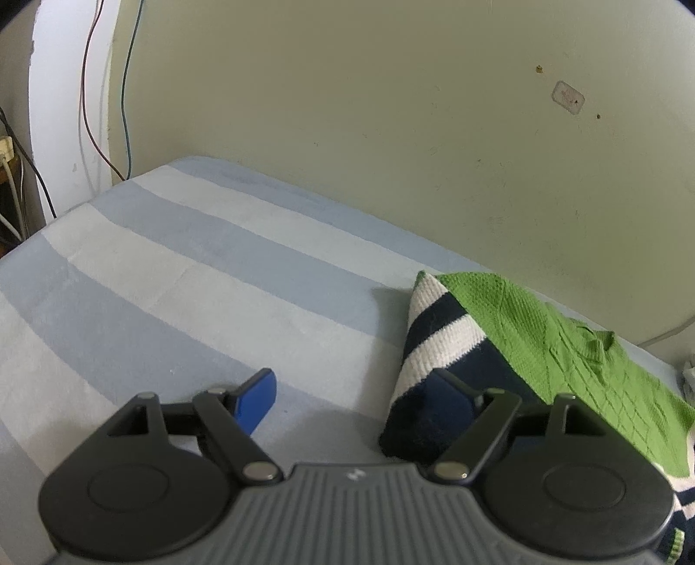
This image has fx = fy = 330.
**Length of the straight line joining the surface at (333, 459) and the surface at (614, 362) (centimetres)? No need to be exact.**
approx. 33 cm

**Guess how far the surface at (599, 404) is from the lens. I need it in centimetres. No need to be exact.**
approx. 22 cm

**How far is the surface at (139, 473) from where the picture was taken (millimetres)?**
approx. 53 mm

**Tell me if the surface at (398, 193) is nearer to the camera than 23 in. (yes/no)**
yes

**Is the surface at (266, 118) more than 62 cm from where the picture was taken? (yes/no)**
no

